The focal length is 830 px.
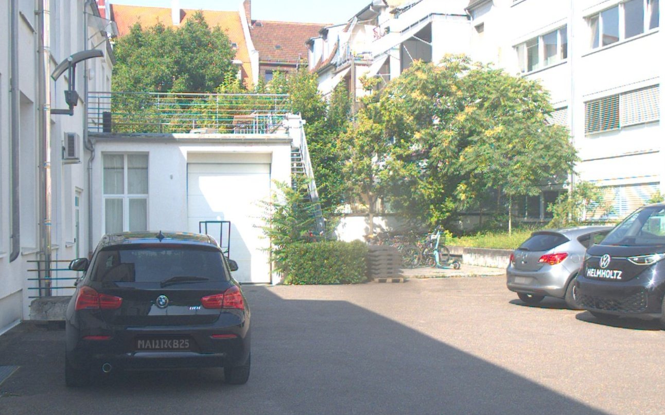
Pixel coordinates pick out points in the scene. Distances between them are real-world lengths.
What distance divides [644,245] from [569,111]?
68.7ft

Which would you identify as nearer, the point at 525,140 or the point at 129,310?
the point at 129,310

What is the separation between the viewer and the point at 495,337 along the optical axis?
11.6 m

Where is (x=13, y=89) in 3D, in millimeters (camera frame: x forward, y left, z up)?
(11849, 4630, 1640)

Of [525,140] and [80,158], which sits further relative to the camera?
[525,140]

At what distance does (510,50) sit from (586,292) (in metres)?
25.3

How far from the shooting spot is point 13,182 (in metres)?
11.9

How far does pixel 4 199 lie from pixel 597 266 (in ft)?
29.4

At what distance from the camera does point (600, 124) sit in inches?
1227

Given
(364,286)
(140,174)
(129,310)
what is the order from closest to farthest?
(129,310) < (364,286) < (140,174)

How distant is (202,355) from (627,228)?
28.8 ft

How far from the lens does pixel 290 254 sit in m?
22.2

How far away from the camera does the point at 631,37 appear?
2959 cm

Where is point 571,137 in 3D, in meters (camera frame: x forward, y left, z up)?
(29.83, -8.41, 2.37)

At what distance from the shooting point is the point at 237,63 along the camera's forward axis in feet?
220

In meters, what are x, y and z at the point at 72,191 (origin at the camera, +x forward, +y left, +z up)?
(19.52, 6.20, 0.38)

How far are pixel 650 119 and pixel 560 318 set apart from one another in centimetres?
1677

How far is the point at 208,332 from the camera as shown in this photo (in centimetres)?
736

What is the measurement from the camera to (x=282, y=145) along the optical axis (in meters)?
23.7

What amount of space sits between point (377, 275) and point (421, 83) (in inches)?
412

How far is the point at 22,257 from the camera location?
12.7 m

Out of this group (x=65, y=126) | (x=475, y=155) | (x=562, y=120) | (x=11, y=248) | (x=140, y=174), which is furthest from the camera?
(x=562, y=120)
